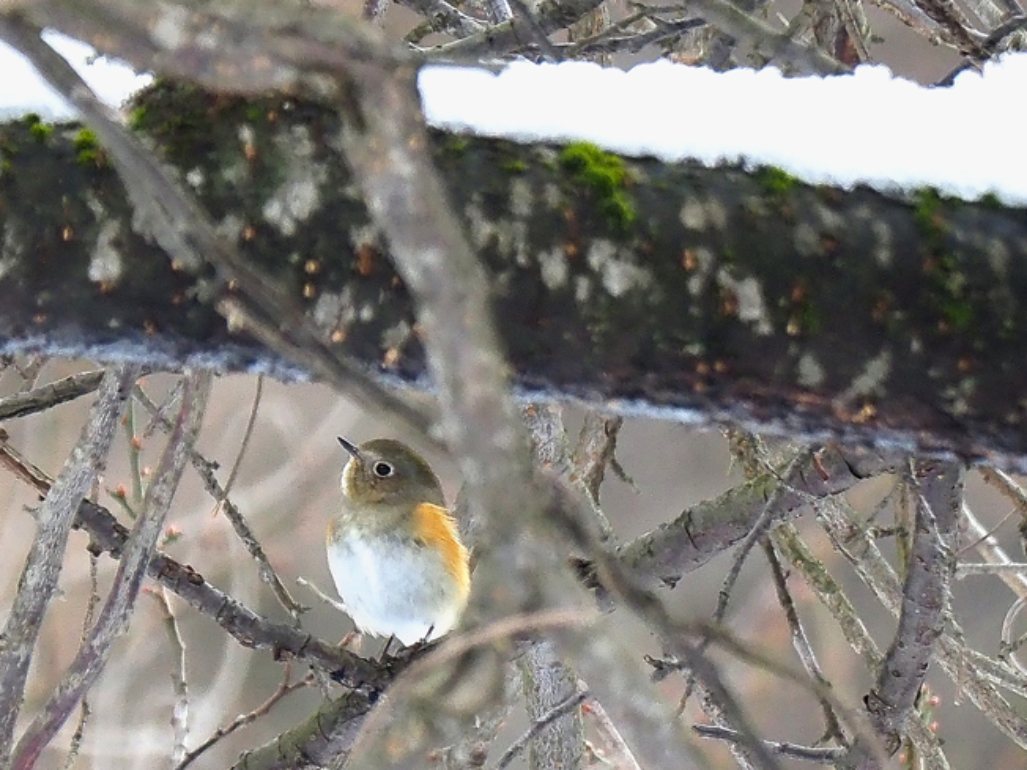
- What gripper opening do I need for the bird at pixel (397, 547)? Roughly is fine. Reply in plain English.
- The breadth of the bird at pixel (397, 547) is about 0.05 metres.
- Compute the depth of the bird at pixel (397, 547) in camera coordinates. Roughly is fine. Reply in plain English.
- From the lens, the bird at pixel (397, 547) is about 0.87 metres away.
